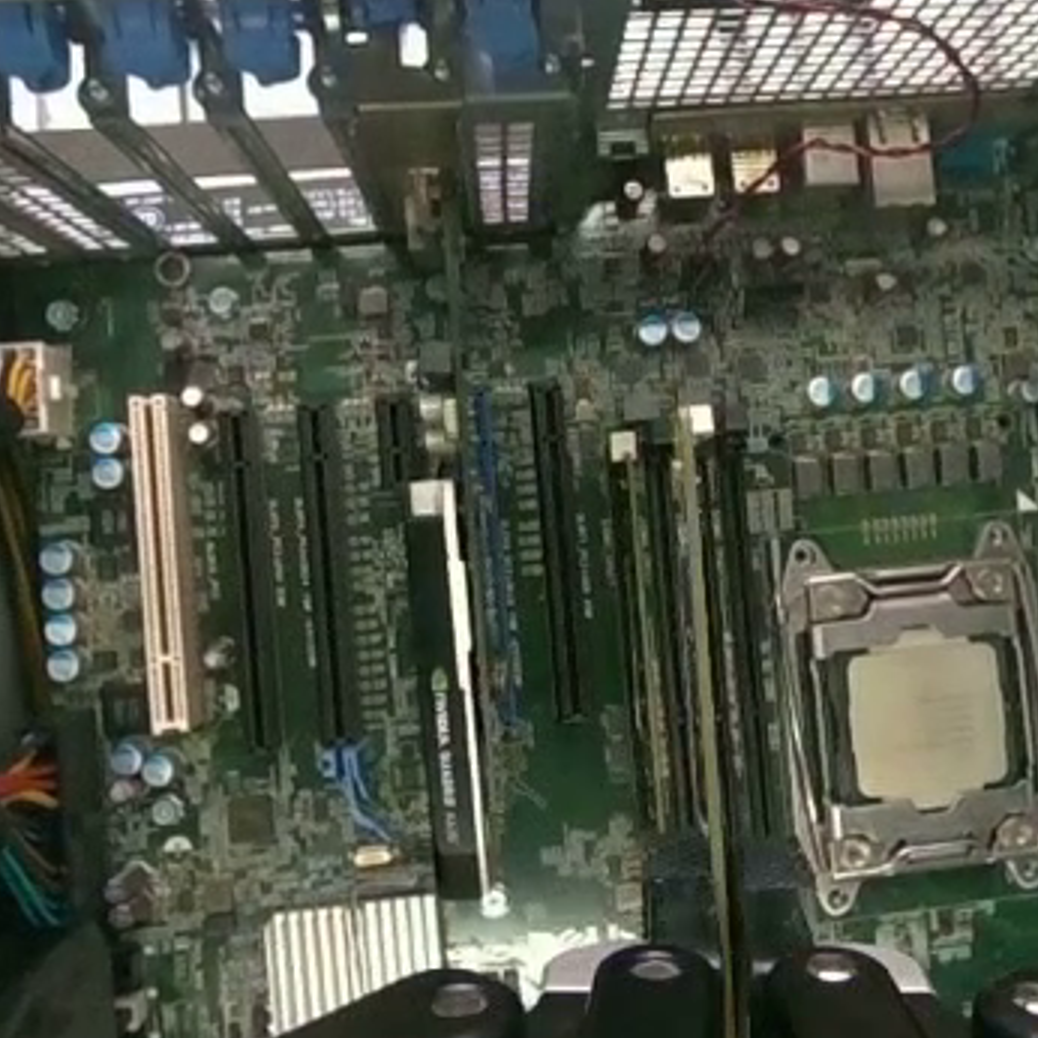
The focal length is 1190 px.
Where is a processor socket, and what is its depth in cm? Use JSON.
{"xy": [925, 739], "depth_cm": 32.4}
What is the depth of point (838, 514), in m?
0.333
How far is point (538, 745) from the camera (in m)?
0.321
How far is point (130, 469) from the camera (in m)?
0.310
